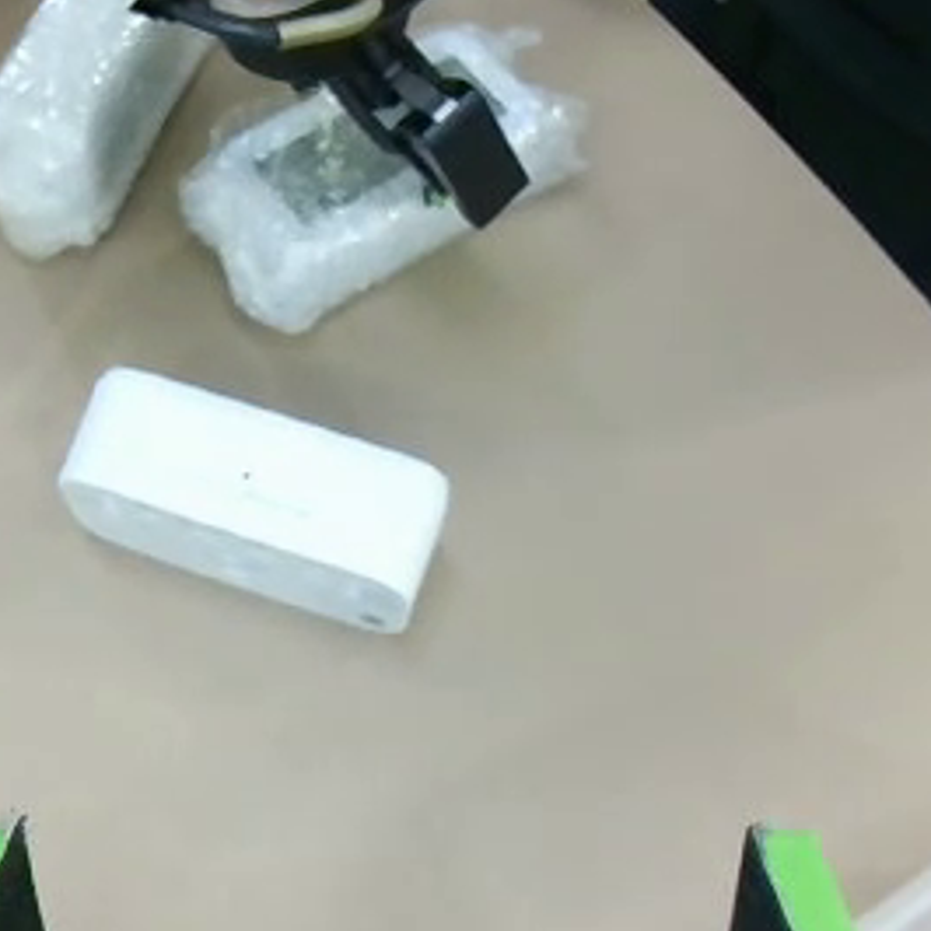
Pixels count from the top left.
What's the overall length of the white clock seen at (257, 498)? around 134 mm
